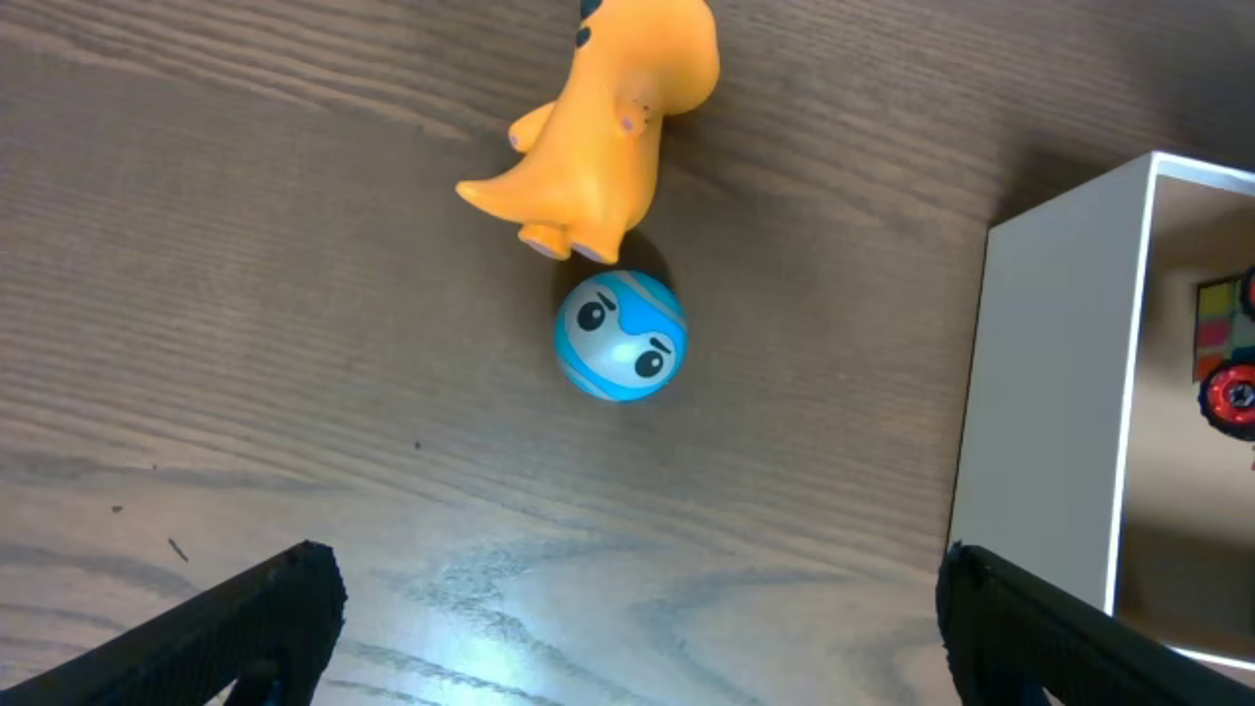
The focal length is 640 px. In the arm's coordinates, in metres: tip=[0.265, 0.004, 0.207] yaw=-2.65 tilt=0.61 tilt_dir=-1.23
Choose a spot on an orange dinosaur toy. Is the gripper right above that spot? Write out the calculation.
Orange dinosaur toy: at (573, 193)
Going straight down, the gripper lands at: (582, 487)
Gap right in the image: about -0.008 m
Gap up in the image: about 0.125 m
Image right, in the arm's axes = (cos(yaw), sin(yaw)) = (cos(-2.65), sin(-2.65)) = (-0.882, -0.472)
Image up, in the arm's axes = (-sin(yaw), cos(yaw)) = (0.472, -0.882)
Move = gap right * image right + gap up * image up = -0.008 * (-0.882, -0.472) + 0.125 * (0.472, -0.882) = (0.066, -0.106) m
Goal = tip + move = (0.265, 0.004) + (0.066, -0.106) = (0.331, -0.102) m
Length of the move = sqrt(0.066^2 + (-0.106)^2) = 0.125 m
Lined up (within 0.02 m)? 0.125 >= 0.02, so no
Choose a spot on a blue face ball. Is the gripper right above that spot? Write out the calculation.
Blue face ball: at (620, 336)
Going straight down, the gripper lands at: (582, 487)
Gap right in the image: about 0.013 m
Gap up in the image: about 0.064 m
Image right, in the arm's axes = (cos(yaw), sin(yaw)) = (cos(-2.65), sin(-2.65)) = (-0.882, -0.472)
Image up, in the arm's axes = (-sin(yaw), cos(yaw)) = (0.472, -0.882)
Move = gap right * image right + gap up * image up = 0.013 * (-0.882, -0.472) + 0.064 * (0.472, -0.882) = (0.019, -0.063) m
Goal = tip + move = (0.265, 0.004) + (0.019, -0.063) = (0.284, -0.059) m
Length of the move = sqrt(0.019^2 + (-0.063)^2) = 0.066 m
Lined up (within 0.02 m)? 0.066 >= 0.02, so no
